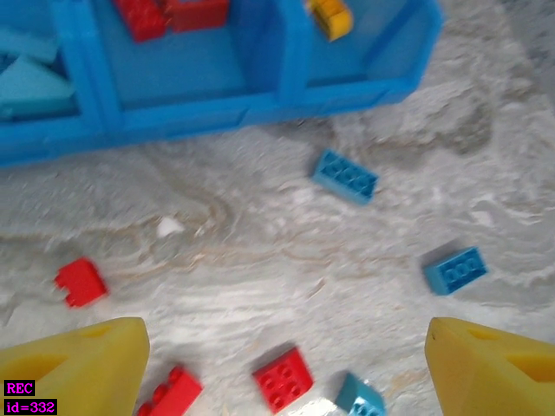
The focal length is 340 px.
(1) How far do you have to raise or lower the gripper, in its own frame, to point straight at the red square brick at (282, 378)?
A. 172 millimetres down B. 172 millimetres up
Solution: A
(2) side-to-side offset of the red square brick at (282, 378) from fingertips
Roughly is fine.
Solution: 2 millimetres left.
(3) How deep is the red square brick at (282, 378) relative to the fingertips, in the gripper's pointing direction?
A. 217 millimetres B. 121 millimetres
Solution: B
